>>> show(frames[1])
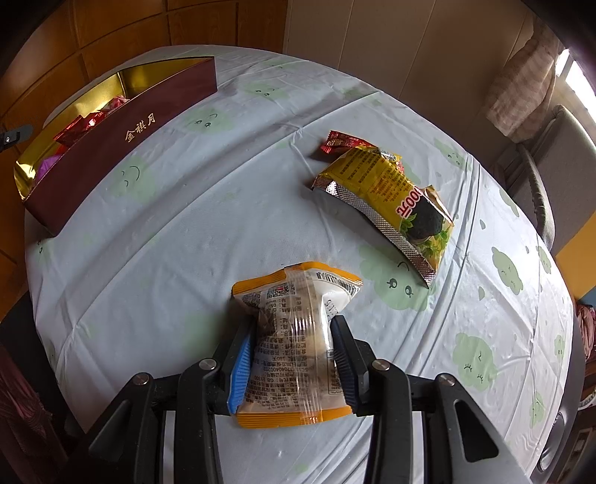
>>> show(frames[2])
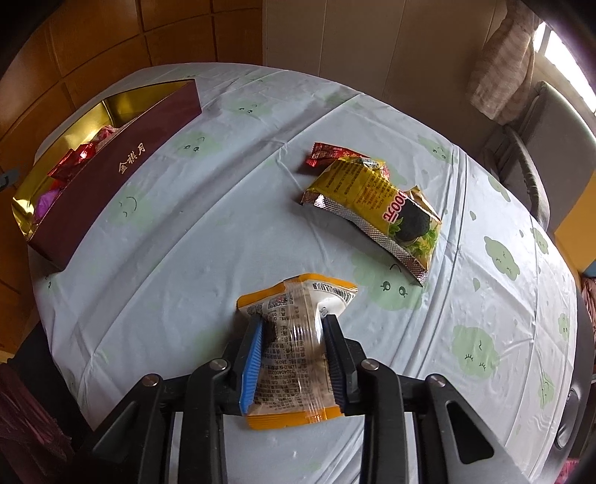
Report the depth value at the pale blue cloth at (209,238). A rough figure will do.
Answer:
16 cm.
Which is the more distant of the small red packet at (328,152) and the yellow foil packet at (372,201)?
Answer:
The small red packet.
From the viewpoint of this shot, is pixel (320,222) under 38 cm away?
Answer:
Yes.
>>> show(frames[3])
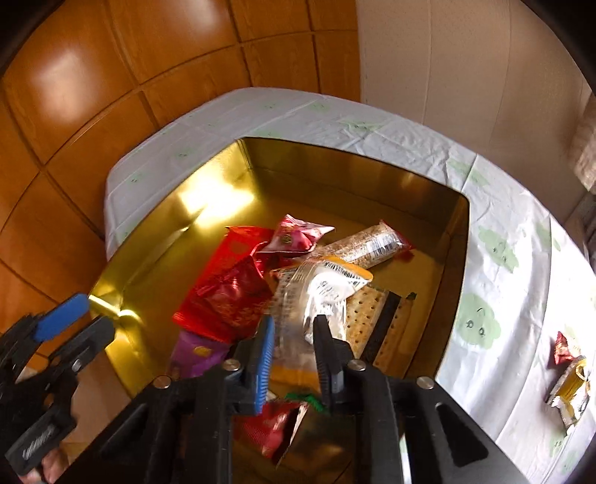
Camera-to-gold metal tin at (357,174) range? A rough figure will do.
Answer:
22 cm.
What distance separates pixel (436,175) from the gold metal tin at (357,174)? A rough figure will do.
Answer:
12 cm.
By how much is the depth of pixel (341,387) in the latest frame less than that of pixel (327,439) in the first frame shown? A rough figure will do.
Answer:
3 cm.
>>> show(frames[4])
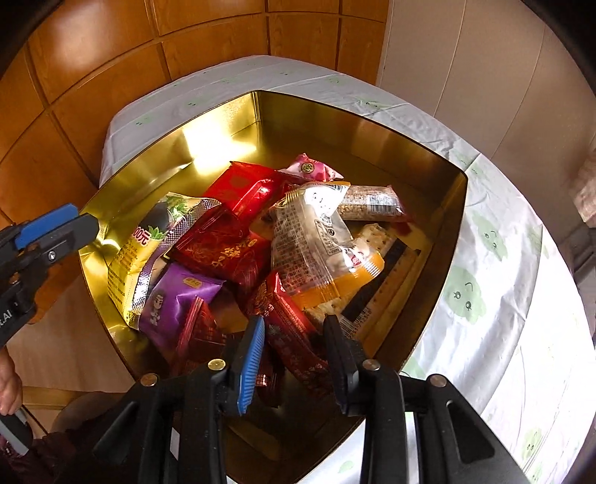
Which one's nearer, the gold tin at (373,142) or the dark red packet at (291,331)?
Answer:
The dark red packet.
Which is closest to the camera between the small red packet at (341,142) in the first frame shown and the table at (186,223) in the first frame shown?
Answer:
The table.
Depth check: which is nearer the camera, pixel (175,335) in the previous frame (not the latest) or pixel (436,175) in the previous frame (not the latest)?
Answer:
Pixel (175,335) in the previous frame (not the latest).
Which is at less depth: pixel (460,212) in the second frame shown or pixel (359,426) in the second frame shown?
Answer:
Pixel (359,426) in the second frame shown.
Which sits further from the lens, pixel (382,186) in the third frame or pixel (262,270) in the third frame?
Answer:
Pixel (382,186) in the third frame.
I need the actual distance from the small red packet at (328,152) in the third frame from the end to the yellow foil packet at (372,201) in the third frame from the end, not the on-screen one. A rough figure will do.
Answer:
7 cm.
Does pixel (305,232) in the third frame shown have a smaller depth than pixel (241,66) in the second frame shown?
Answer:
Yes.
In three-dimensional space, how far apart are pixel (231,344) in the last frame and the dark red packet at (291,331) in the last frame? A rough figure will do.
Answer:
4 cm.
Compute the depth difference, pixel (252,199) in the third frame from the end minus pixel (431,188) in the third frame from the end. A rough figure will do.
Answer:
-3 cm.
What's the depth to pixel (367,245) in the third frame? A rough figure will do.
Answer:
17 cm.
